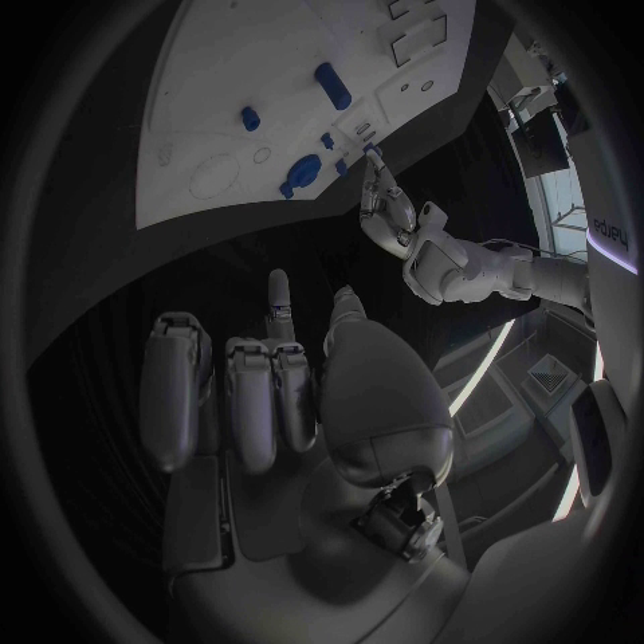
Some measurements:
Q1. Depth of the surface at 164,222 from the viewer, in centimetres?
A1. around 16.6 cm

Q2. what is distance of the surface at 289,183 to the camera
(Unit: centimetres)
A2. around 27.0 cm

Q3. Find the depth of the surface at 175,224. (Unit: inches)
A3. around 7.4 in

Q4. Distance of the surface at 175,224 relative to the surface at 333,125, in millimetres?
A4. around 246 mm

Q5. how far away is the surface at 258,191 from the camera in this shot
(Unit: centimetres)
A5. around 25.1 cm

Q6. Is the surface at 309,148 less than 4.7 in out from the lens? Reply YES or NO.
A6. NO

